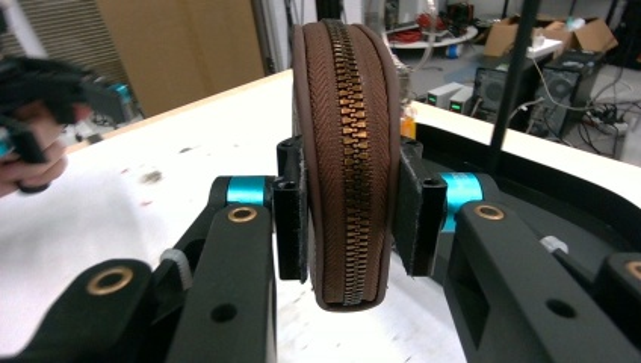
<question>What is the longest dimension of the brown pouch seen at <345, 79>? Round it.</question>
<answer>10 cm</answer>
<question>What depth would a depth sensor at the camera report for the slim black post seen at <522, 34>? Round it.</question>
<answer>25 cm</answer>
<question>will need to grip the brown pouch seen at <345, 79>, how wide is it
Round it.</question>
<answer>3 cm</answer>
<question>dist the brown pouch seen at <345, 79> to the slim black post seen at <522, 34>? Round it.</question>
<answer>23 cm</answer>
